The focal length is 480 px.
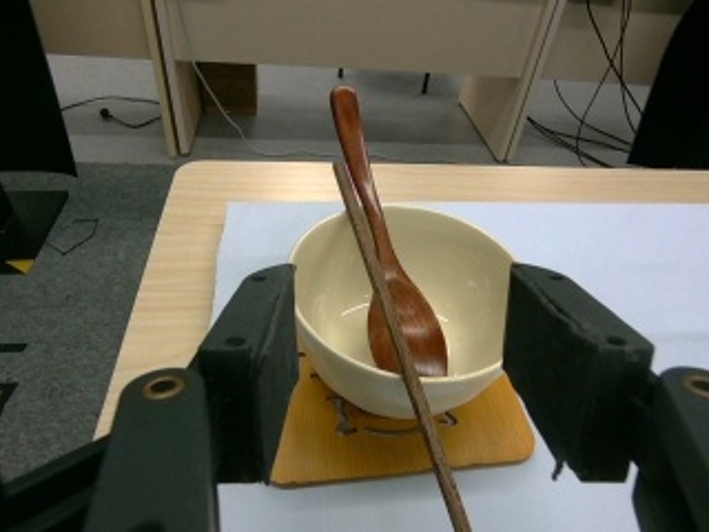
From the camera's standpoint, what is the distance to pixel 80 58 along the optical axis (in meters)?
2.25

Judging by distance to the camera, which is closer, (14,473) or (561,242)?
(561,242)

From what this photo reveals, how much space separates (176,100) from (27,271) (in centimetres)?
70.3

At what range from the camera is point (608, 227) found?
1.318 feet

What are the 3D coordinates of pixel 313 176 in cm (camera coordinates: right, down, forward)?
(-3.9, -8.6, 46.3)

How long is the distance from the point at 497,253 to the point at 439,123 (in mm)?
1944

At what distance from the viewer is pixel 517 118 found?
174.5cm

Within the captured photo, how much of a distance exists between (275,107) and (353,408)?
6.546ft

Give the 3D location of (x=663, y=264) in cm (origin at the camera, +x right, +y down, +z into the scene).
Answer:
(24.2, -0.1, 37.0)

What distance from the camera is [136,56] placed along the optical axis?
146.9cm

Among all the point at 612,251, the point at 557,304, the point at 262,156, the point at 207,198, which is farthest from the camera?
the point at 262,156

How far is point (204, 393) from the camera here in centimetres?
6.6

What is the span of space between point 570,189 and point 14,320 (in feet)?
3.87

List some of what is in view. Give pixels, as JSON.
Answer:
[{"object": "wooden spoon", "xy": [388, 267]}]

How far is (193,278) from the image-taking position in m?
0.35

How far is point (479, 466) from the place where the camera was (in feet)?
0.78

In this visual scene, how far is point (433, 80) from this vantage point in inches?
95.37

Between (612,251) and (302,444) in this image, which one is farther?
(612,251)
